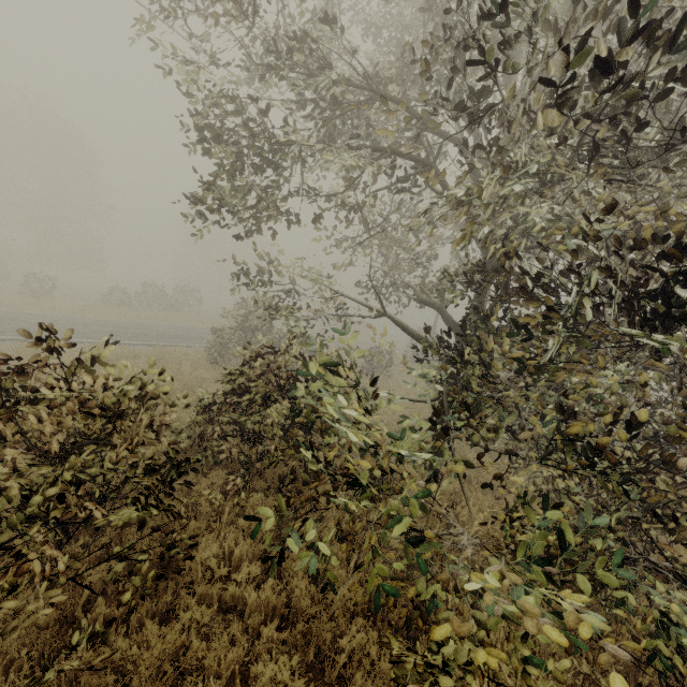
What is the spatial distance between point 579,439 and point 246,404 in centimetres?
474

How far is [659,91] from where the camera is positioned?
2.30m

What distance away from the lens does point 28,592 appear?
345 cm

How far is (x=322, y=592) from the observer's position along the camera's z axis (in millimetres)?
3680

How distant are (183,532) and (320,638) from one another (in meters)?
2.40

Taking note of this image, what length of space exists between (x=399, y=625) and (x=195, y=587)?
2596 millimetres

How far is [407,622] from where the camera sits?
10.8 ft

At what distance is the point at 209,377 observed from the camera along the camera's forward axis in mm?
13195

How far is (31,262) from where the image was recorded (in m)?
33.1

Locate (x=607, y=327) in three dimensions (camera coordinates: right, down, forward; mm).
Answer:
(2213, -131, 2885)

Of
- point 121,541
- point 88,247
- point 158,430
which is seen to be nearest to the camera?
point 158,430

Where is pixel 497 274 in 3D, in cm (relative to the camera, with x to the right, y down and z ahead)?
(209, -94, 466)

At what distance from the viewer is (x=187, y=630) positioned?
3809 millimetres

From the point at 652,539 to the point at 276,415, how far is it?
196 inches

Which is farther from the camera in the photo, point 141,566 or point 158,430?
point 158,430

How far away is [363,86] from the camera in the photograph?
19.5 ft

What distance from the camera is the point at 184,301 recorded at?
1271 inches

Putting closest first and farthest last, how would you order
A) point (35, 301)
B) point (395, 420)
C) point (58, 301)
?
point (395, 420) → point (35, 301) → point (58, 301)

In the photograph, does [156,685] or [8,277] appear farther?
[8,277]

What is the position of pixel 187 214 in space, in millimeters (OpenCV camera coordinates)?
(-2675, -2215, 5883)

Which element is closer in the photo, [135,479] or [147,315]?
[135,479]

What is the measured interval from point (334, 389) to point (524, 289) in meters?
2.70
